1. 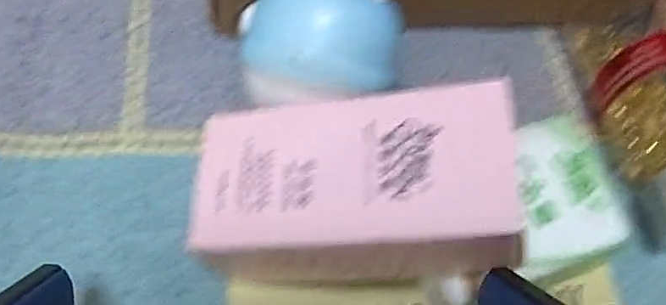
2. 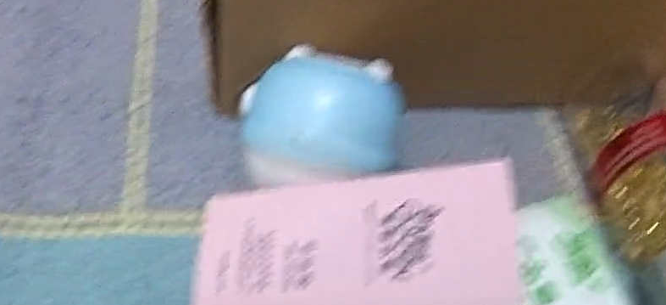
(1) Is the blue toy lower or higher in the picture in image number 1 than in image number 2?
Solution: Higher.
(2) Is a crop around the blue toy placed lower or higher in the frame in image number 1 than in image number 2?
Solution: Higher.
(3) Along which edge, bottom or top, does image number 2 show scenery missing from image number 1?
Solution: Top.
